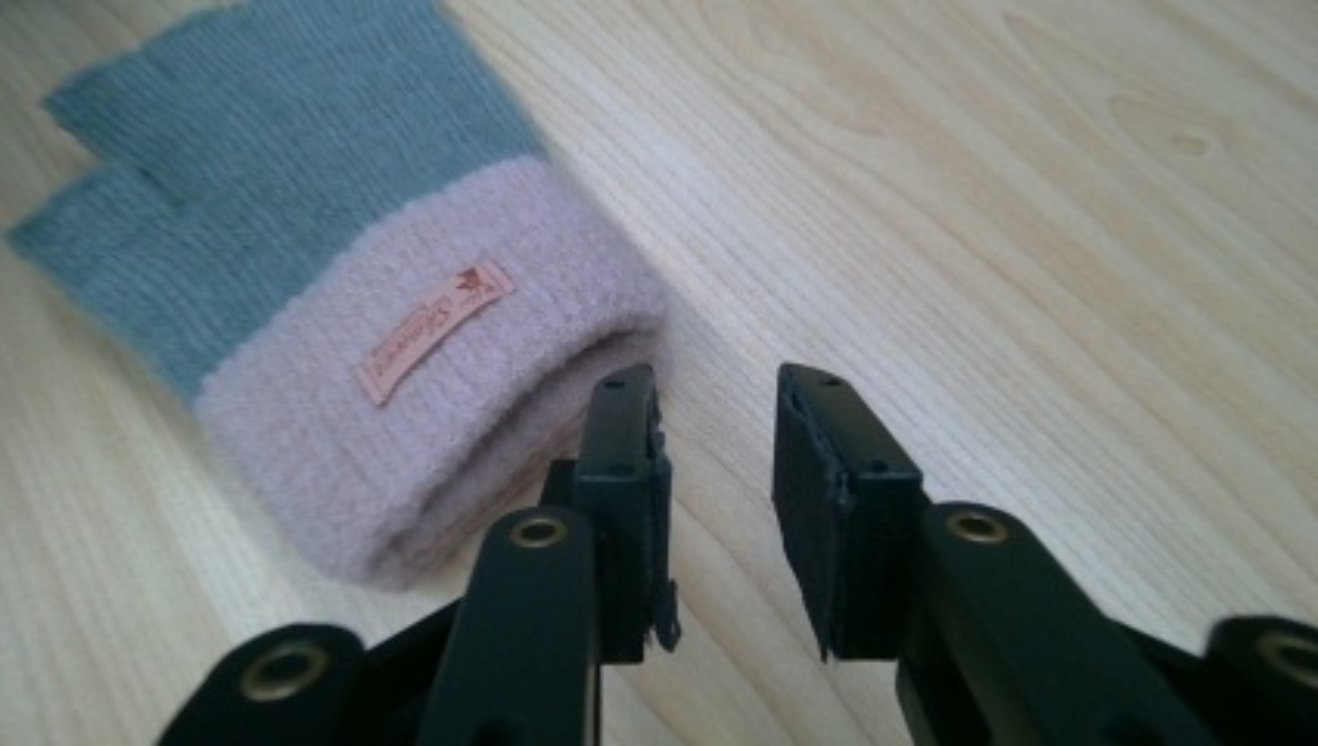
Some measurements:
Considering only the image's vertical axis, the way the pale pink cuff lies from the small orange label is down.
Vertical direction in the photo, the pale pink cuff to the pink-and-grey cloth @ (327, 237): up.
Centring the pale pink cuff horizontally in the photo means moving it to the right.
